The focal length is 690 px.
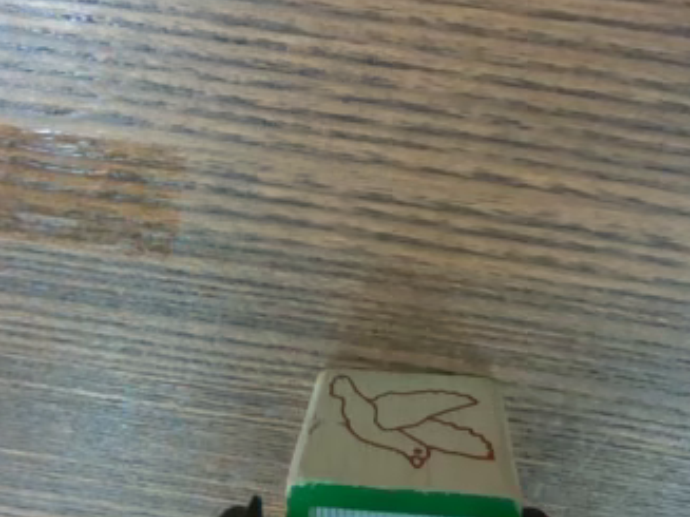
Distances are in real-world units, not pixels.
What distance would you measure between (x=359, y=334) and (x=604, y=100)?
50mm

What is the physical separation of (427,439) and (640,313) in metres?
0.039

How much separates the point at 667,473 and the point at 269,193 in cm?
8.1

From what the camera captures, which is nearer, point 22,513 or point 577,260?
point 577,260

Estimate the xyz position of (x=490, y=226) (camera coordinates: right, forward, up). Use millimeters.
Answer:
(22, 101, 5)

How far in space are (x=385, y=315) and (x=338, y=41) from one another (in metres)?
0.041

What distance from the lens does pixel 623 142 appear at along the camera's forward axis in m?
0.095

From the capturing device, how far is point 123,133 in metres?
0.103

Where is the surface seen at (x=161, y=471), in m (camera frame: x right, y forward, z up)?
(-0.033, 0.123, -0.038)

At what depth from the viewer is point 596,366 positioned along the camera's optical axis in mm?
106

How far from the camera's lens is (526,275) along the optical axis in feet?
0.337

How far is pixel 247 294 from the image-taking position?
109mm

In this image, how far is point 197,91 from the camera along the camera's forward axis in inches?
3.94

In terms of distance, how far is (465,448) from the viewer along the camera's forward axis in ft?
0.298

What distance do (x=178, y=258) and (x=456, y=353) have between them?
4.6 cm

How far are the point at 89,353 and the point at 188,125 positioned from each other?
0.043 meters

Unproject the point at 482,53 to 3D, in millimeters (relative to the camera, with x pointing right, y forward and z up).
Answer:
(19, 93, 28)

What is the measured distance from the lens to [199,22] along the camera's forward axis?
97 mm

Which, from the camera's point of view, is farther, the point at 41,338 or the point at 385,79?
the point at 41,338

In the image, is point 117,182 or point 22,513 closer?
point 117,182

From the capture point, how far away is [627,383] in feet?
0.350
